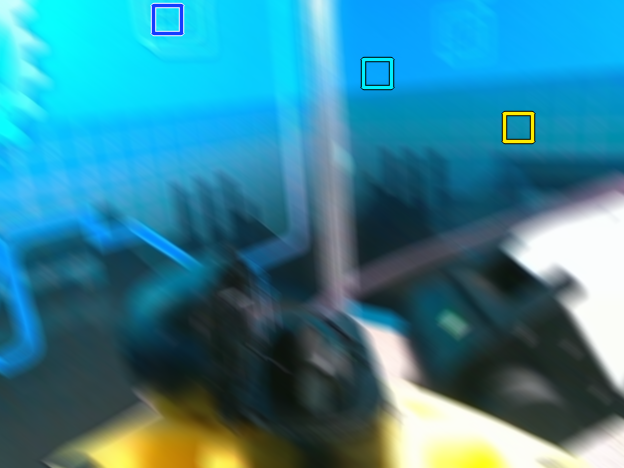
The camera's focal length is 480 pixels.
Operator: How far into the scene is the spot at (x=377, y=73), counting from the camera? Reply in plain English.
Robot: 804 millimetres.
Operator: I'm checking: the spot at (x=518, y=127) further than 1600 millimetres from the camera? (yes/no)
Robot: No.
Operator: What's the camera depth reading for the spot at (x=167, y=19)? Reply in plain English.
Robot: It's 643 millimetres away.
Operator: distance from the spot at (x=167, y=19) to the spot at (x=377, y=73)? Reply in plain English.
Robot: I get 346 millimetres.
